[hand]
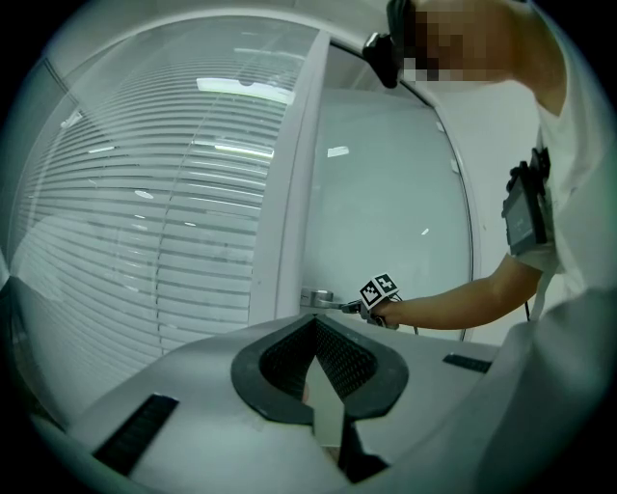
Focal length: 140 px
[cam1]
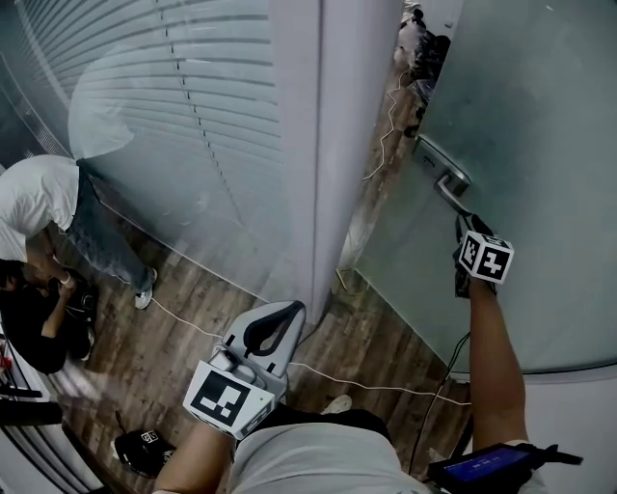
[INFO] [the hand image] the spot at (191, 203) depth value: 7 inches
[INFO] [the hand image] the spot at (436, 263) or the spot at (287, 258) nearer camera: The spot at (287, 258)
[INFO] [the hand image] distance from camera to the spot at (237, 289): 8 inches
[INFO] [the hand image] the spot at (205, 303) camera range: 7 inches
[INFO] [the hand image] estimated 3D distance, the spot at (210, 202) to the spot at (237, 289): 6 inches
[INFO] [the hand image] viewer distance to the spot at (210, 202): 8 inches
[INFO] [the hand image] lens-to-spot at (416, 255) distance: 20 inches
